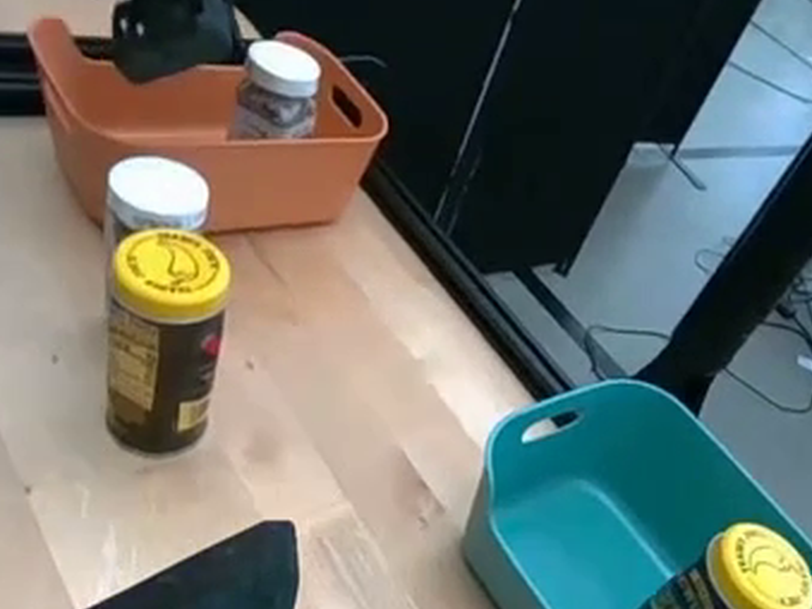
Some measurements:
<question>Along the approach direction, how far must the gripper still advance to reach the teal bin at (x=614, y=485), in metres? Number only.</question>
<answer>0.333</answer>
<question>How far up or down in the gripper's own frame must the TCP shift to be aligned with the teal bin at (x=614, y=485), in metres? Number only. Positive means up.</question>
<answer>-0.150</answer>
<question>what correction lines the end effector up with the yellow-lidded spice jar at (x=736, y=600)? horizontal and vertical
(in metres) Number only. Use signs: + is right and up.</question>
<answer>0.094, -0.132</answer>
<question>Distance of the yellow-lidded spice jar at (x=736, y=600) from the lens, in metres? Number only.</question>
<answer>0.328</answer>
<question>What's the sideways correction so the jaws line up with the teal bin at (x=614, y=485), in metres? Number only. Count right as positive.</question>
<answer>0.065</answer>
